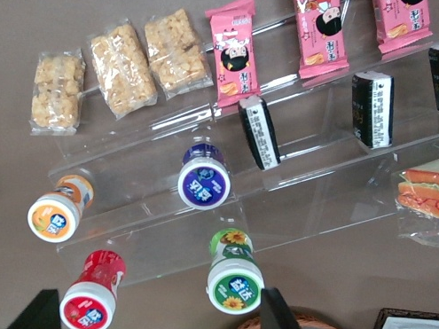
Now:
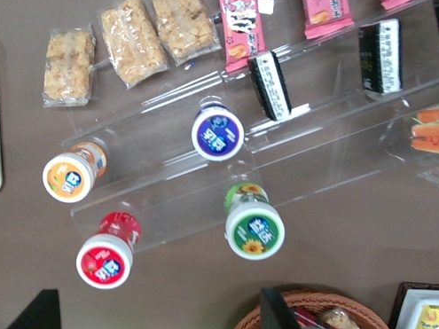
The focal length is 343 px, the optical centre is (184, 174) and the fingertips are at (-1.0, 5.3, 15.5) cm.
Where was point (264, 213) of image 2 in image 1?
[245, 274]
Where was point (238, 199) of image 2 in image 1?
[221, 249]
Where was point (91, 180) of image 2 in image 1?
[77, 221]
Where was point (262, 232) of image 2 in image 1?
[243, 291]
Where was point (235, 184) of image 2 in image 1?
[220, 229]
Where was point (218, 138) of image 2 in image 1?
[204, 189]
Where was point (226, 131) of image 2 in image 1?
[212, 183]
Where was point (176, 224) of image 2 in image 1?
[161, 263]
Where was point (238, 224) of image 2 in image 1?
[219, 283]
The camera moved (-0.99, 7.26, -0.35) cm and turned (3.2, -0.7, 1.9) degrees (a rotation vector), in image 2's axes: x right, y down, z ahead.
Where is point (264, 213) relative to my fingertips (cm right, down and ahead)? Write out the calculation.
Match in image 1: (245, 274)
Lens distortion: small
Without the rotation = (245, 274) rotated by (-3.2, 0.7, -1.9) degrees = (254, 293)
Parallax in y = 293 − 213 = 80 px
Pixels from centre = 293 − 174 = 119 px
Depth = (focal length × move down − pixels from centre × move ahead) / parallax = (343 × 7.26 − 119 × (-0.35)) / 80 = (2490.18 − (-41.65)) / 80 = 2531.83 / 80 = 31.6 cm
Right of the camera = (x − centre x) × depth / focal length = (264 − 184) × 31.6 / 343 = 7.4 cm
Down from the camera = (y − centre y) × depth / focal length = (213 − 174) × 31.6 / 343 = 3.6 cm
From the fingertips = (right, down, depth) − fingertips = (7.4, 3.6, 31.6) − (-1.0, 5.3, 15.5) = (8.4, -1.7, 16.1) cm
Would closing now pinch that exact spot? no
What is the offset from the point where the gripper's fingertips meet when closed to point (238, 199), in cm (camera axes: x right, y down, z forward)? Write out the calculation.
Match in image 1: (221, 249)
Lens distortion: small
Without the rotation = (221, 249) rotated by (-3.2, 0.7, -1.9) degrees = (229, 268)
Parallax in y = 268 − 199 = 69 px
Pixels from centre = 268 − 174 = 94 px
Depth = (focal length × move down − pixels from centre × move ahead) / parallax = (343 × 7.26 − 94 × (-0.35)) / 69 = (2490.18 − (-32.9)) / 69 = 2523.08 / 69 = 36.6 cm
Right of the camera = (x − centre x) × depth / focal length = (238 − 184) × 36.6 / 343 = 5.8 cm
Down from the camera = (y − centre y) × depth / focal length = (199 − 174) × 36.6 / 343 = 2.7 cm
From the fingertips = (right, down, depth) − fingertips = (5.8, 2.7, 36.6) − (-1.0, 5.3, 15.5) = (6.8, -2.6, 21.1) cm
Would closing now pinch that exact spot? no
